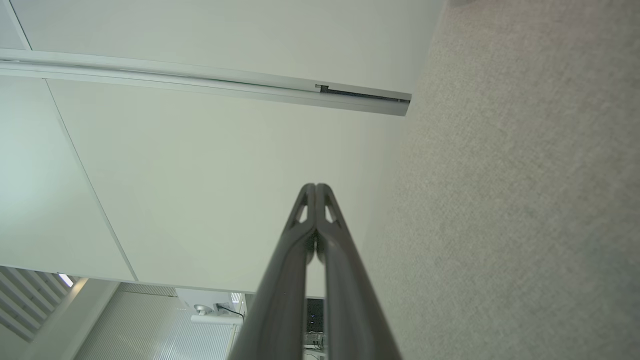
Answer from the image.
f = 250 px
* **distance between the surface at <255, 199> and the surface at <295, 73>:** 459 millimeters
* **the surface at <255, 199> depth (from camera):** 878 millimeters
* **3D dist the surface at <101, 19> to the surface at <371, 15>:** 638 millimeters
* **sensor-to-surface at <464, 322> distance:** 195 millimeters
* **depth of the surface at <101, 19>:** 561 millimeters
